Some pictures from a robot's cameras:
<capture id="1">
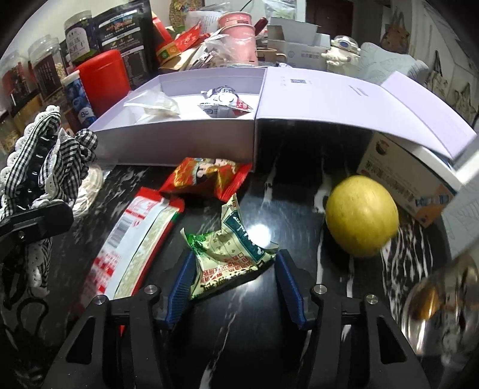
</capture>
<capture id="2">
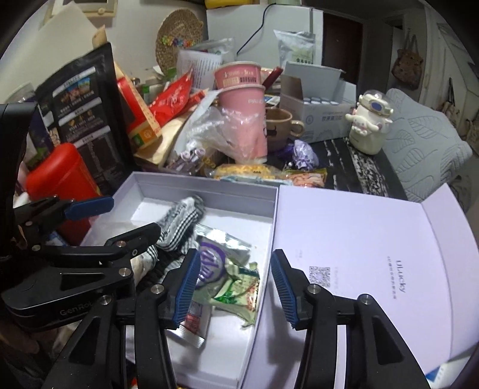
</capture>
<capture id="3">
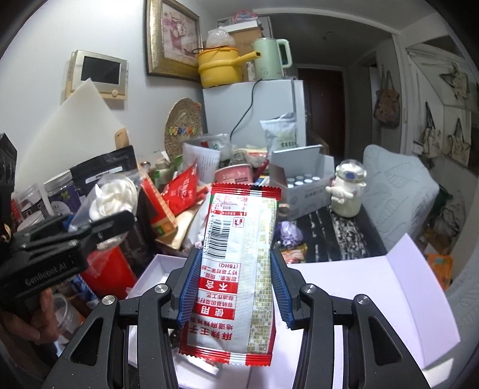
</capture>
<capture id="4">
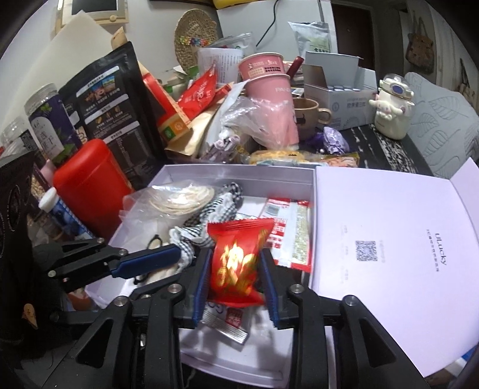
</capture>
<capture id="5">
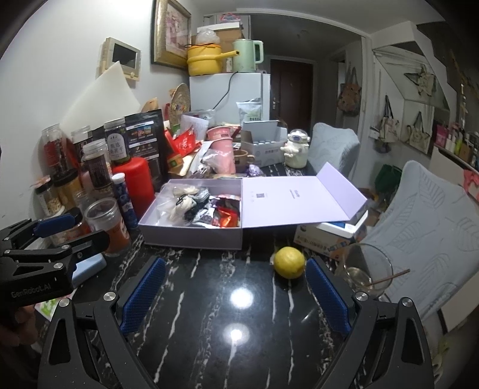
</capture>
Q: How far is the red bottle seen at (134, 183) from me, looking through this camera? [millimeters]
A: 407
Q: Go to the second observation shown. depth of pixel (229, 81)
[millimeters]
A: 248
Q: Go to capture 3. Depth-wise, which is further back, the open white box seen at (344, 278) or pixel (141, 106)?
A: pixel (141, 106)
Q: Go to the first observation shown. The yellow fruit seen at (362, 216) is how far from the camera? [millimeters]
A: 93
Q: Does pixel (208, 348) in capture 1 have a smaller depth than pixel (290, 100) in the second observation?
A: Yes.
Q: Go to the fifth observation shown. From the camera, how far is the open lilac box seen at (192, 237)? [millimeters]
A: 362
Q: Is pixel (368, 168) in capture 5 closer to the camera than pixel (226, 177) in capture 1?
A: No.
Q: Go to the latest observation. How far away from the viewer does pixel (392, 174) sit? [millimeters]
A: 1423
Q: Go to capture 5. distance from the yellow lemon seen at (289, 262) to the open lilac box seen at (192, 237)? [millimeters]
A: 195
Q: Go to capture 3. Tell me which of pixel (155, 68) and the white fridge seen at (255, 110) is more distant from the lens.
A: white fridge seen at (255, 110)
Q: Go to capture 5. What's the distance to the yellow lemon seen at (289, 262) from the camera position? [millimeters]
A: 287
